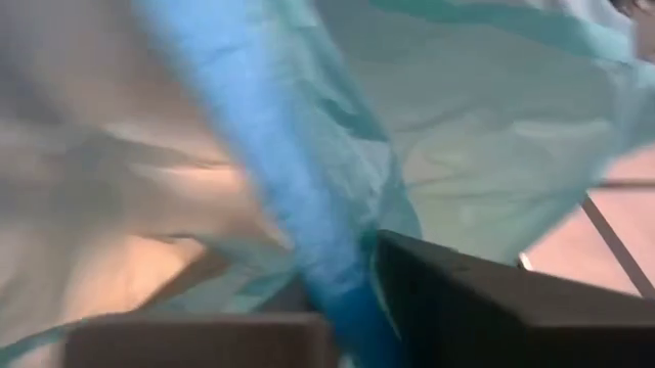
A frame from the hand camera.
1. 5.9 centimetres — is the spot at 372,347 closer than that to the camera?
no
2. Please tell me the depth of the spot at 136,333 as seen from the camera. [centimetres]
3.7 centimetres from the camera.
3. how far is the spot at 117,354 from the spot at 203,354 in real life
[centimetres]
About 1.0 centimetres apart.
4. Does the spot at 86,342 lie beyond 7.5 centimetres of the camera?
no
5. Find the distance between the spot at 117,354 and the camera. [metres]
I'd estimate 0.037 metres.
